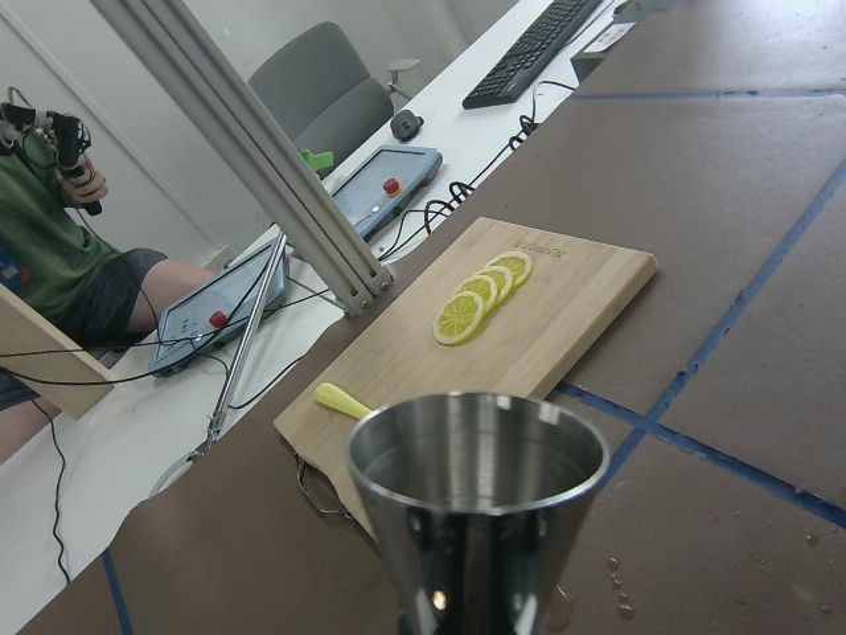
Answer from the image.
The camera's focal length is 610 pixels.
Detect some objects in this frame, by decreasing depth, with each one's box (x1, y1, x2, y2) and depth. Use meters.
- gray office chair: [249, 22, 397, 165]; 2.277 m
- black computer mouse: [390, 110, 423, 143]; 1.350 m
- black keyboard: [463, 0, 603, 110]; 1.338 m
- blue gray teach pendant: [332, 146, 443, 238]; 1.151 m
- wooden cutting board: [0, 284, 114, 418]; 1.096 m
- lemon slice: [486, 250, 533, 288]; 0.616 m
- lemon slice: [477, 265, 514, 307]; 0.603 m
- lemon slice: [453, 274, 500, 315]; 0.601 m
- lemon slice: [434, 291, 485, 345]; 0.593 m
- wooden cutting board: [275, 218, 657, 530]; 0.551 m

